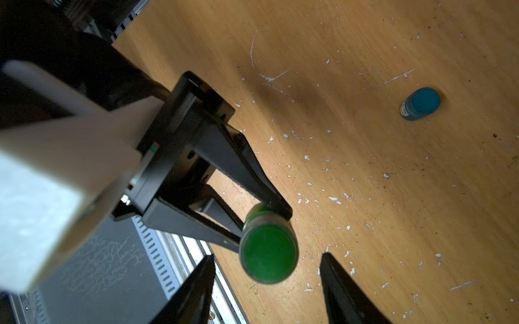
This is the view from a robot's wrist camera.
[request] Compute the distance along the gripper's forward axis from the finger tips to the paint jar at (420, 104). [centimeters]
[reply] Approximately 17.5 cm
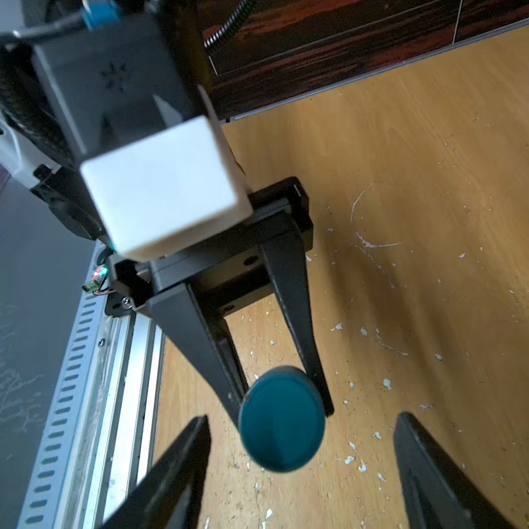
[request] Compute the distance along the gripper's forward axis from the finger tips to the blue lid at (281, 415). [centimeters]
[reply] Approximately 1.0 cm
